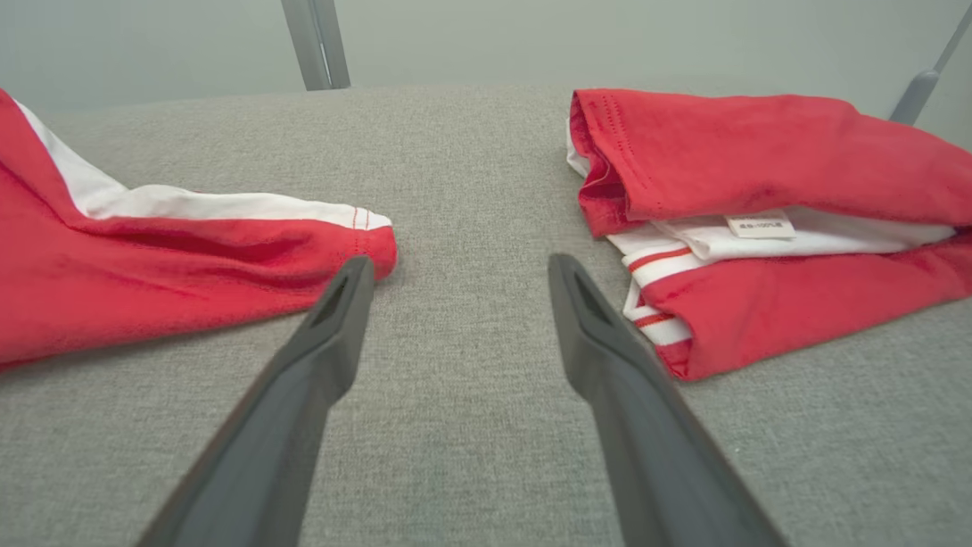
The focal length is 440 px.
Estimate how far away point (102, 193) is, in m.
0.217
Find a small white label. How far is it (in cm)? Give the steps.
Pixel: (768, 224)
Edge pixels: (728, 223), (791, 223)
Apparent span = 791 - 728 = 63 px
True span ~ 2.8 cm
Depth = focal length * true span / apparent span = 440 * 2.8 / 63 = 19.6 cm
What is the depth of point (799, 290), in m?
0.180
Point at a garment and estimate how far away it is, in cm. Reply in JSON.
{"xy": [692, 157], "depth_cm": 20.5}
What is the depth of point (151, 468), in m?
0.150
